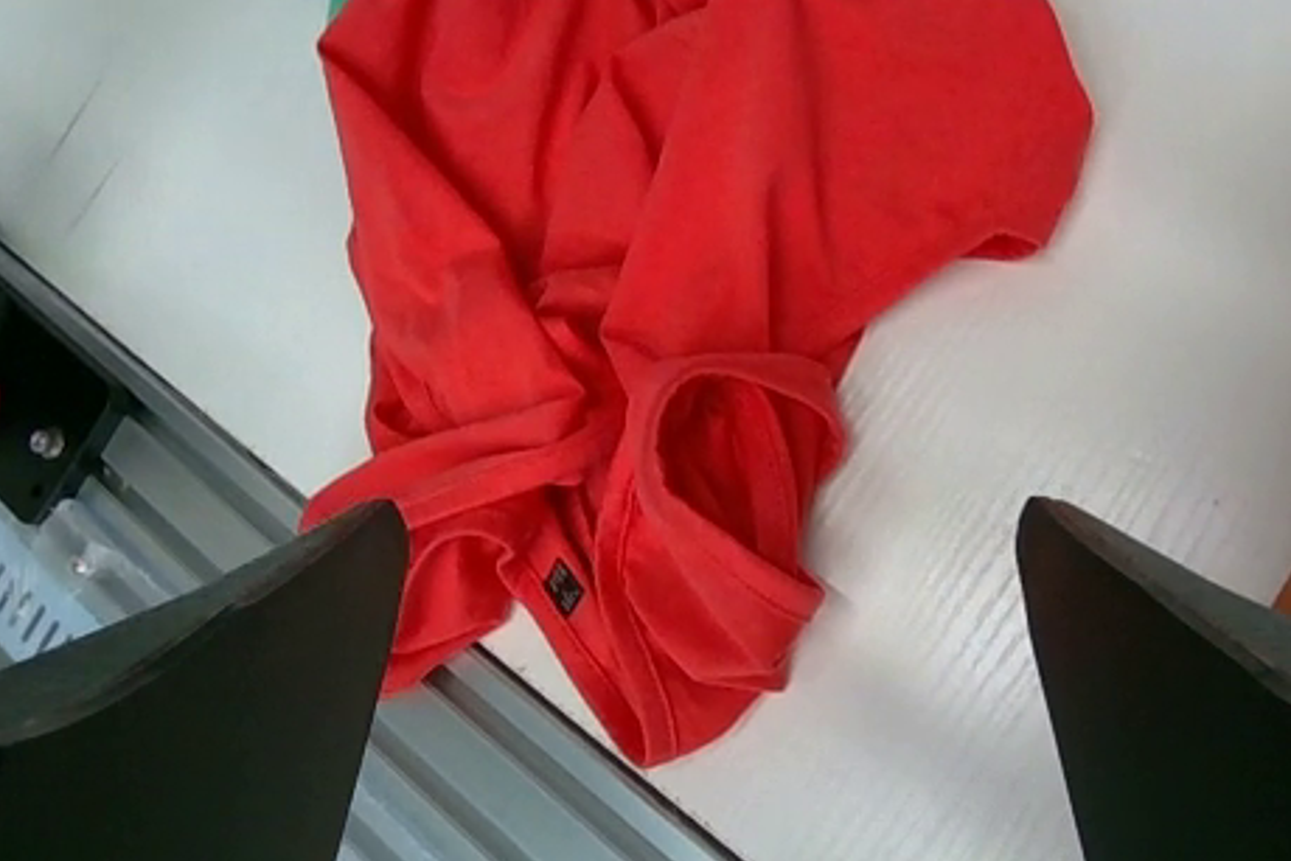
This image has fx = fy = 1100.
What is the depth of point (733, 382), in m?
0.323
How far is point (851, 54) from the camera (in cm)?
33.7
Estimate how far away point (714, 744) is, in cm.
34.3
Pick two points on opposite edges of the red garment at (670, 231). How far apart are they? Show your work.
Real size ≈ 24.3 cm
Opposite edges: (352, 248), (1058, 211)
Size in the image = √((1058 − 352)² + (248 − 211)²) = 707 px
